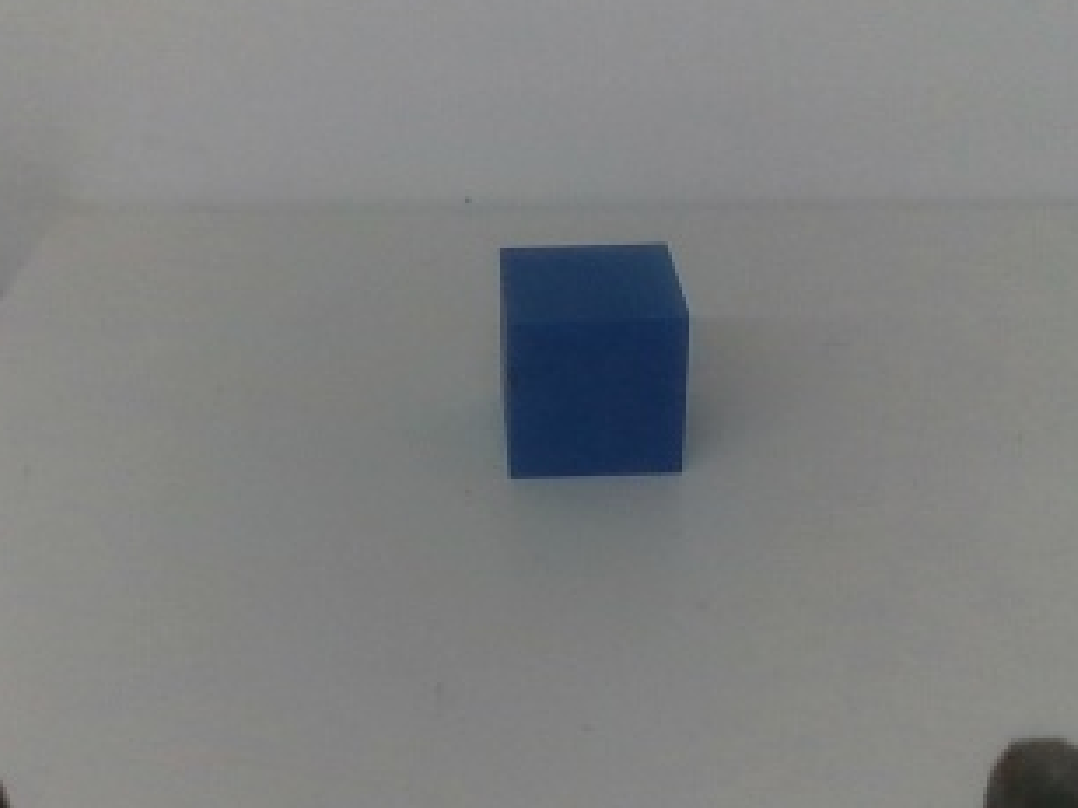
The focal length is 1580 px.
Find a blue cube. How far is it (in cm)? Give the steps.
Position in the image: (593, 295)
Edges: (591, 245), (600, 472)
Size in pixels = √((600 − 591)² + (472 − 245)²) = 227 px
Real size ≈ 6.6 cm
Distance from the camera = focal length × real size ÷ size in pixels = 1580 × 6.6 ÷ 227 = 45.9 cm
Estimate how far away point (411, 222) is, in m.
0.63
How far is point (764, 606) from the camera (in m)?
0.40
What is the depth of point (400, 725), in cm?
36.9
